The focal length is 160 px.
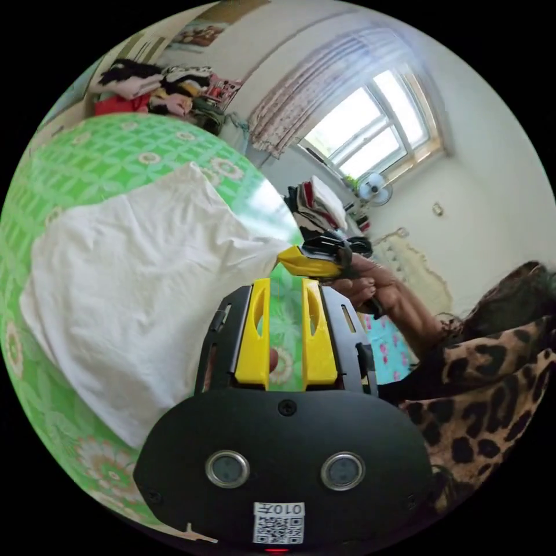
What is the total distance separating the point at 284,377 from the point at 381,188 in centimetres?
237.1

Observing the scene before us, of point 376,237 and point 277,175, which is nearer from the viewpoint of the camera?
point 277,175

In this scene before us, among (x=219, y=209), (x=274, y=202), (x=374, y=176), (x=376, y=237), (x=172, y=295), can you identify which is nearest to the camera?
(x=172, y=295)

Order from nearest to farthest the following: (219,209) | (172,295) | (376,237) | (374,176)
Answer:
(172,295), (219,209), (374,176), (376,237)

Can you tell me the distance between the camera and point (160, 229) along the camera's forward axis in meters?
0.206

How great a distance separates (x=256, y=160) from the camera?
4.912 ft

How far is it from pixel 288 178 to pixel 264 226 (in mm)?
1890

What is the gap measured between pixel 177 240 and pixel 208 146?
43.6 cm

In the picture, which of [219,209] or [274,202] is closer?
[219,209]

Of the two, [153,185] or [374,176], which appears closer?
[153,185]

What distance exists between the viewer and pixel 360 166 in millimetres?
2016

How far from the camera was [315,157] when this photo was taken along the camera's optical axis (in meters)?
1.684

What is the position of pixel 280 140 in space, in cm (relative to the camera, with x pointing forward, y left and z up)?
(129.5, -0.5, 149.3)

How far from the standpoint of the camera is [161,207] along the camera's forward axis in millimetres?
219

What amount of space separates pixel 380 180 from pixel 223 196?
7.252ft

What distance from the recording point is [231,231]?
0.293 meters

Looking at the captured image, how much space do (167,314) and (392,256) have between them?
9.060ft

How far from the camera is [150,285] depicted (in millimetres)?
170

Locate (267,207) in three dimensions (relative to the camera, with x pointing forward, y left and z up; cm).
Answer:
(43.6, 3.7, 22.1)

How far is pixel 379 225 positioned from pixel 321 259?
288.8 cm

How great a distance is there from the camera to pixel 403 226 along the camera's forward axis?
2.045 m

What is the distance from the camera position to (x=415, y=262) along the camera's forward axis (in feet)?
6.091

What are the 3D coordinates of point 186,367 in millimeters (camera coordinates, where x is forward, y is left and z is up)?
(160, 113, -100)
